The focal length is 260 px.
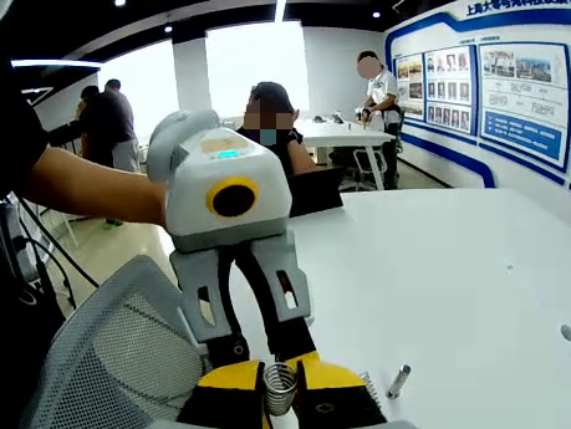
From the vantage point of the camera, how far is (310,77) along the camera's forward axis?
165.68 inches

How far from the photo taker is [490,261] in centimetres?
44.3

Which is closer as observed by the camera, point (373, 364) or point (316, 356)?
point (316, 356)

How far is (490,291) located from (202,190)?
1.670 feet

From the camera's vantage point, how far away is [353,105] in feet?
14.424

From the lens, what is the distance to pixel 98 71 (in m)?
3.782

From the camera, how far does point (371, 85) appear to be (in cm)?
259.1

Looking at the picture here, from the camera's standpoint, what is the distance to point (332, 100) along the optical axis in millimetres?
4365

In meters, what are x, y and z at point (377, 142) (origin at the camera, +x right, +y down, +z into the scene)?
(0.794, -0.637, 2.128)

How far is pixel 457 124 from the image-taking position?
8.556 feet

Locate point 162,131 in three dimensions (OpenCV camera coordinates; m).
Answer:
(-0.074, -0.052, 0.141)

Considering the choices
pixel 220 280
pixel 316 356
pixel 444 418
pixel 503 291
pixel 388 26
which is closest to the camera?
pixel 316 356

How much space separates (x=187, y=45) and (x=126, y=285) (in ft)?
16.705

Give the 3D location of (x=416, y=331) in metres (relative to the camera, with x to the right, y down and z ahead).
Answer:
(0.193, 0.167, 0.322)

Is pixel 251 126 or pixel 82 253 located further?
pixel 82 253

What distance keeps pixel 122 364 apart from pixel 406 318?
1.280ft

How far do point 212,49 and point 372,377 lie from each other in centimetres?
507.2

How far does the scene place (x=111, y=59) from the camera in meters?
3.735

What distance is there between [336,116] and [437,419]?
11.872 feet

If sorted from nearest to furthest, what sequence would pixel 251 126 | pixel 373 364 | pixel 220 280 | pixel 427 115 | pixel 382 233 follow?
1. pixel 220 280
2. pixel 373 364
3. pixel 382 233
4. pixel 251 126
5. pixel 427 115

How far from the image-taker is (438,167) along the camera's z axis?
3200 millimetres

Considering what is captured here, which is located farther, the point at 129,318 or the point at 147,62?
the point at 147,62

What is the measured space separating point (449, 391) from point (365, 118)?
2.661 metres
